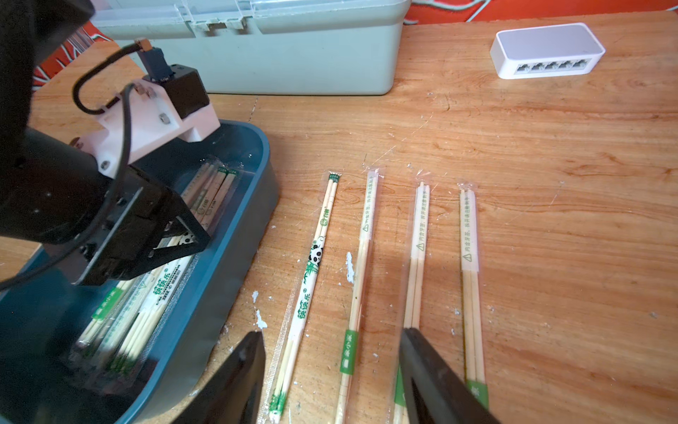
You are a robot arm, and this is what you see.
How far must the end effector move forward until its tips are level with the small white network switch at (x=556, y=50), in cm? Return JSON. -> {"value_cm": 27.8}
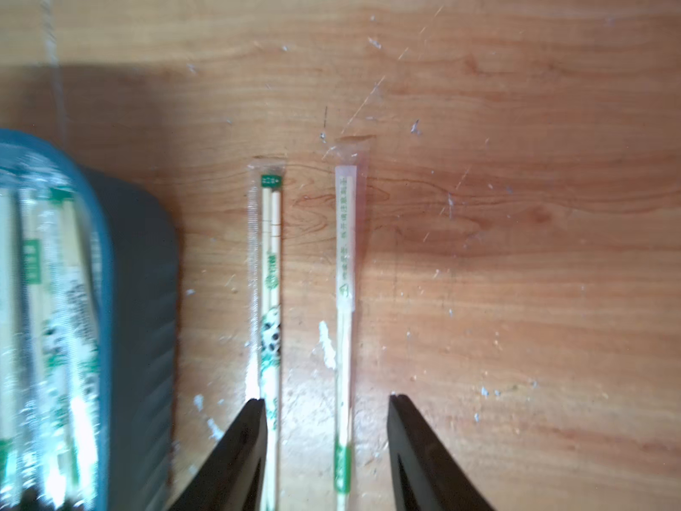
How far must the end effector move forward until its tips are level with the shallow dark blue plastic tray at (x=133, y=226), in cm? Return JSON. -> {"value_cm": 5.9}
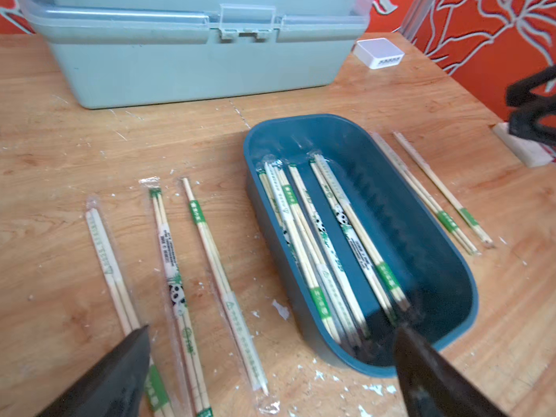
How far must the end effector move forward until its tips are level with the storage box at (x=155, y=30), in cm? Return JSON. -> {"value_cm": 25.5}
